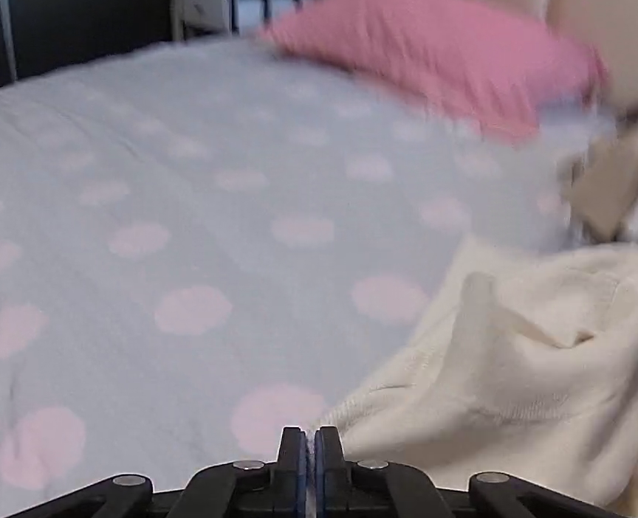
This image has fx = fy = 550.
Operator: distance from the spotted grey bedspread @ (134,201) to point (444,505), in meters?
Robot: 0.651 m
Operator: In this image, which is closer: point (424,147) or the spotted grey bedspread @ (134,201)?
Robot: the spotted grey bedspread @ (134,201)
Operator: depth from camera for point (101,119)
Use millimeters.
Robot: 954 mm
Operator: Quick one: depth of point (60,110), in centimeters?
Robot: 100.7 cm
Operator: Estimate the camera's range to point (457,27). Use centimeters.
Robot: 109.9 cm
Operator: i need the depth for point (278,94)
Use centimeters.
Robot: 110.9 cm
